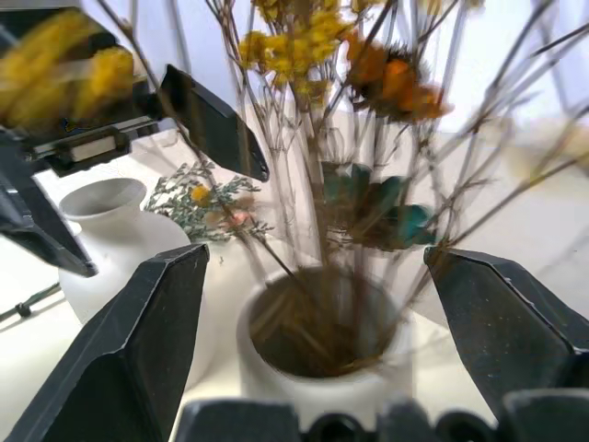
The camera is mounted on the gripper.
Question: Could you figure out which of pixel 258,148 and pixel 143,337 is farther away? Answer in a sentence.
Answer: It's pixel 258,148.

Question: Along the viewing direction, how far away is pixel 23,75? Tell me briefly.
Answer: About 12.4 cm.

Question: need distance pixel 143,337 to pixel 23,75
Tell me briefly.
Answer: Roughly 11.6 cm in a straight line.

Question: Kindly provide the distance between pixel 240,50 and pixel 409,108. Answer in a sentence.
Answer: They're about 5.6 cm apart.

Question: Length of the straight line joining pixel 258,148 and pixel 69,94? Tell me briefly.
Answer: Roughly 7.4 cm in a straight line.

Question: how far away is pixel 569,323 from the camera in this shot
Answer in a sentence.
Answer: It's roughly 6.3 cm from the lens.

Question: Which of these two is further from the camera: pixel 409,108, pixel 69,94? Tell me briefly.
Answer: Pixel 69,94, I'd say.

